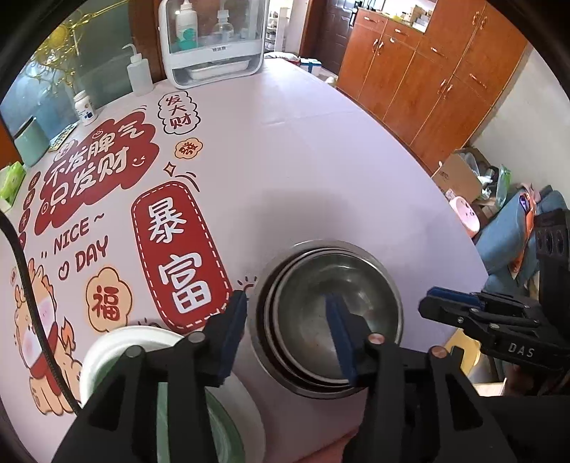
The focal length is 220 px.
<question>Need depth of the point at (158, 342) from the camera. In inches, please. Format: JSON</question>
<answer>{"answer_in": 7.1}</answer>
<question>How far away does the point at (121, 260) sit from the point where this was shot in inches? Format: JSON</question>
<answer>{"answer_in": 8.9}</answer>
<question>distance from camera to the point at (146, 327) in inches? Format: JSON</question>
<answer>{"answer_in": 7.2}</answer>
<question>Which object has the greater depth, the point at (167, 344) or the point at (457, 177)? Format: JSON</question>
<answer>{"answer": "point at (457, 177)"}</answer>
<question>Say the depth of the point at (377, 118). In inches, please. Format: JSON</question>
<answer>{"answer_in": 63.0}</answer>
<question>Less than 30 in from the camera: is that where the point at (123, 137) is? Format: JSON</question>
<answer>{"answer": true}</answer>
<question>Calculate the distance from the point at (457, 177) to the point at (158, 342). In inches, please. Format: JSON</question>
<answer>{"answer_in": 63.1}</answer>
